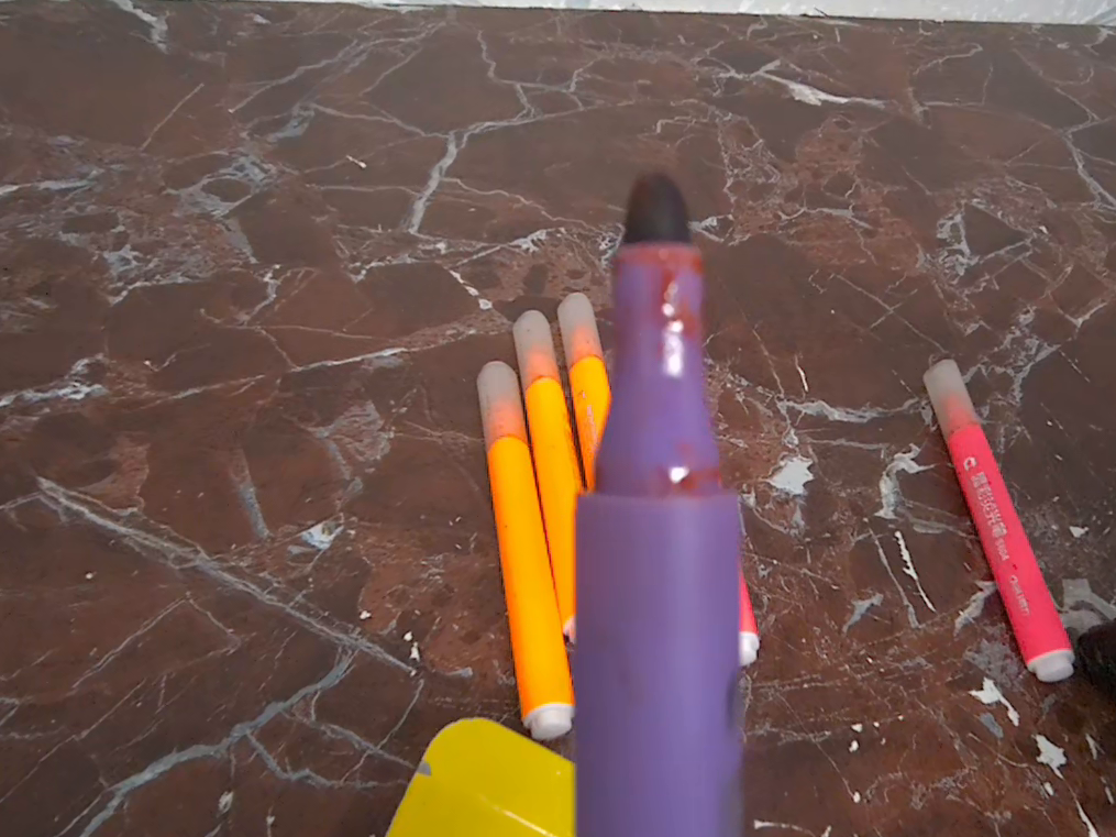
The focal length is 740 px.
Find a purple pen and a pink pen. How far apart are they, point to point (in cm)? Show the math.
Purple pen: pixel (655, 651), depth ≈ 6.0 cm
Pink pen: pixel (1036, 624), depth ≈ 25.7 cm
Difference across the image ≈ 13.5 cm
Depth difference = 25.7 - 6.0 = 19.7 cm
Straight-line distance = √(difference across the image² + depth difference²) = √(13.5² + 19.7²) = 23.9 cm
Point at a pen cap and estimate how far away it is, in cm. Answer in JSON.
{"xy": [948, 391], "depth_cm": 31.9}
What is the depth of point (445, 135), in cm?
38.8
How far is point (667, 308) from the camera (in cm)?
6.2
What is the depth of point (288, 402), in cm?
27.5
